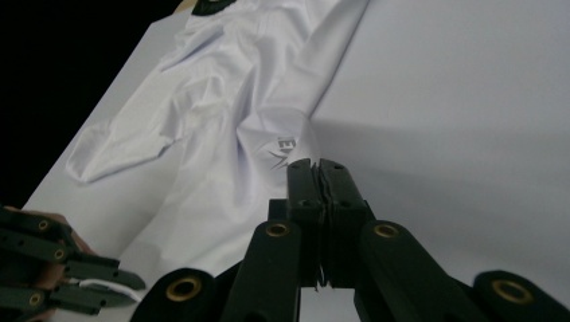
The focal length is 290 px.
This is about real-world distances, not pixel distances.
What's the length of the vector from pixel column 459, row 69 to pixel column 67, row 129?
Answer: ~695 mm
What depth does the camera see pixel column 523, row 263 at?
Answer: ~118 mm
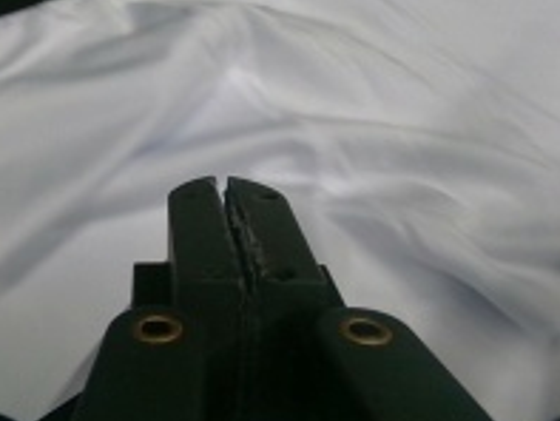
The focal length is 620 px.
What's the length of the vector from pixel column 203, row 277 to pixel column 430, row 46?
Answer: ~270 mm
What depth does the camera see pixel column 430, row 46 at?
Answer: ~323 mm
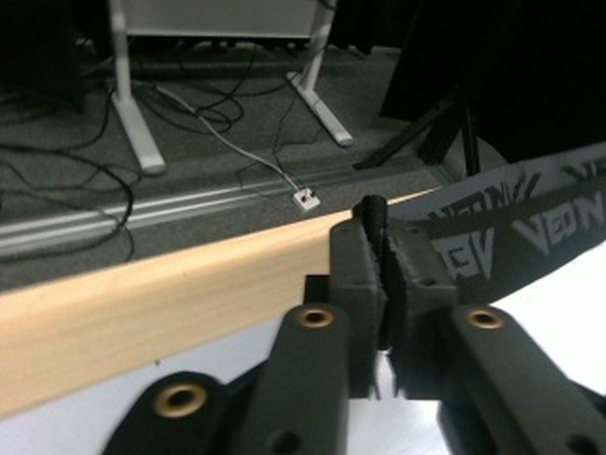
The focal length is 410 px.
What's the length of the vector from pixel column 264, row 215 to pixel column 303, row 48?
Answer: ~1126 mm
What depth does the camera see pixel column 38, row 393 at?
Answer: ~272 mm
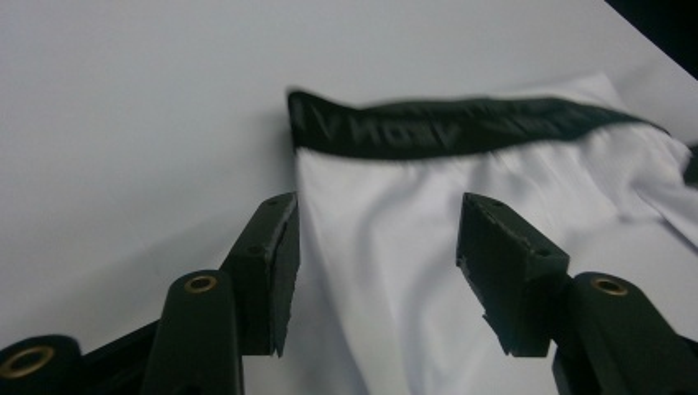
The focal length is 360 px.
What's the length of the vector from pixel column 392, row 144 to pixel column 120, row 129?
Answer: ~135 mm
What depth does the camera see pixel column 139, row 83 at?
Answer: ~173 mm
